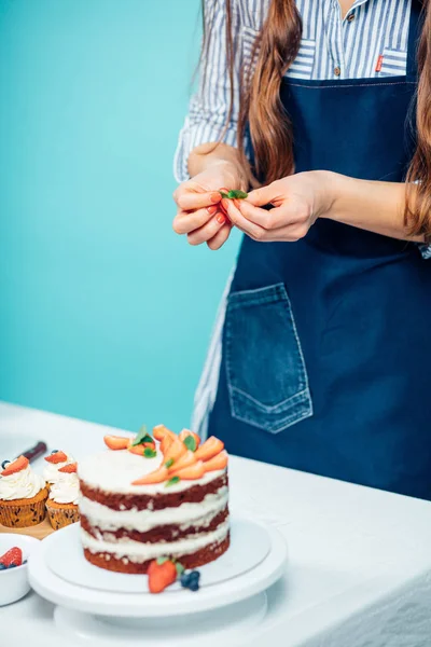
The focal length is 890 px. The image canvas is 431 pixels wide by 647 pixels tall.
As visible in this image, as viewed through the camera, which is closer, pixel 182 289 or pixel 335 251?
pixel 335 251

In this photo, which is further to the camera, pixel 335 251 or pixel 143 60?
pixel 143 60

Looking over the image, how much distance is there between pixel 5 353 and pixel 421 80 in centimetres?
263

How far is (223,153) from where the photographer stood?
5.67 ft

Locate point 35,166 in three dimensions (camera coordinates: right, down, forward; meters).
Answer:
(-0.71, -0.61, 3.48)

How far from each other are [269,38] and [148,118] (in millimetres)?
1563

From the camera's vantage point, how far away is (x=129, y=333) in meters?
3.32

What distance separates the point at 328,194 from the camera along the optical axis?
4.72 ft

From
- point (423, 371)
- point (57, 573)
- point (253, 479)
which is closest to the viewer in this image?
point (57, 573)

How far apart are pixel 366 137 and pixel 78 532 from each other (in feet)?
2.99

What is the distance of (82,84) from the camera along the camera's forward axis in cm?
326

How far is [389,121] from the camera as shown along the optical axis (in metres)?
1.56

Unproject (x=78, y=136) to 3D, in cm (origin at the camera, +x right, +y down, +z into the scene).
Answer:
(-51, -69, 330)

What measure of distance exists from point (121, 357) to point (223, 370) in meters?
1.63

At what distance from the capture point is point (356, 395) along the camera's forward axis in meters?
1.59

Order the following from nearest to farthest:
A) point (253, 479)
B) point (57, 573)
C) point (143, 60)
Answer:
1. point (57, 573)
2. point (253, 479)
3. point (143, 60)

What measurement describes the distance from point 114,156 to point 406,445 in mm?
1946

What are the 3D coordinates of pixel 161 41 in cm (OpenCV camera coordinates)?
(-19, -96, 303)

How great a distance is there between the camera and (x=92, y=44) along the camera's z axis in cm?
321

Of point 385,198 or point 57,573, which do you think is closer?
point 57,573

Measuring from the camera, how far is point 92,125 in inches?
128

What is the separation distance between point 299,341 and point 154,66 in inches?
67.4

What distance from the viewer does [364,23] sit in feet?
5.14
